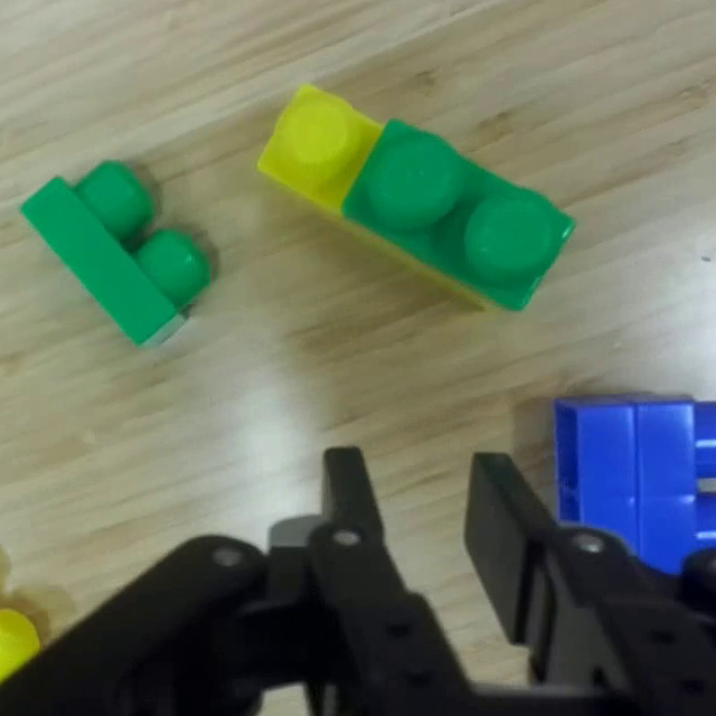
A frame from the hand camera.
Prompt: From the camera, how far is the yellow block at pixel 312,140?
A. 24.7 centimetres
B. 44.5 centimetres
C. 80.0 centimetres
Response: A

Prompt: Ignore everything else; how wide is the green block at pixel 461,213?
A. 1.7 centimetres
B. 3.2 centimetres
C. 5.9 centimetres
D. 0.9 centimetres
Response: B

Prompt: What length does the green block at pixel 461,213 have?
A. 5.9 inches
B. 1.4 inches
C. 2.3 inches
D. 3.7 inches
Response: C

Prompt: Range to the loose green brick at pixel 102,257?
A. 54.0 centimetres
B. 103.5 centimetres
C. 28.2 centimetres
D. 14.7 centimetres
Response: C

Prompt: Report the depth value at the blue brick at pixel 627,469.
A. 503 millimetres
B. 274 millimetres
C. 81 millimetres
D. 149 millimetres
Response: B

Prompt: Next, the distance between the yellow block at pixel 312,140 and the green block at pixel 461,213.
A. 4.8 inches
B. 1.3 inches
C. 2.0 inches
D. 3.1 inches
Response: C

